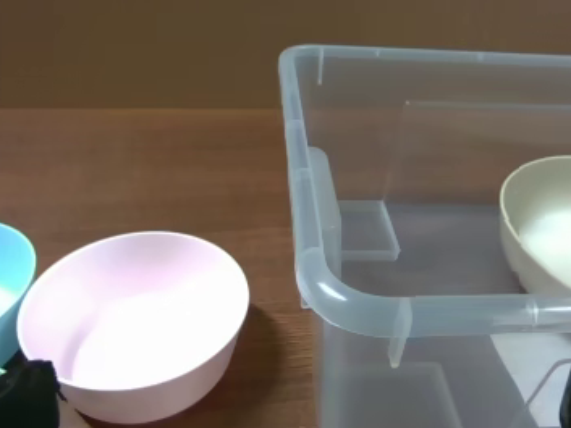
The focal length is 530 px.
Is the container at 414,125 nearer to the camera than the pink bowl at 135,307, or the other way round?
the pink bowl

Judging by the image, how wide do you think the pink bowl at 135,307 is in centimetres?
~11.3 cm

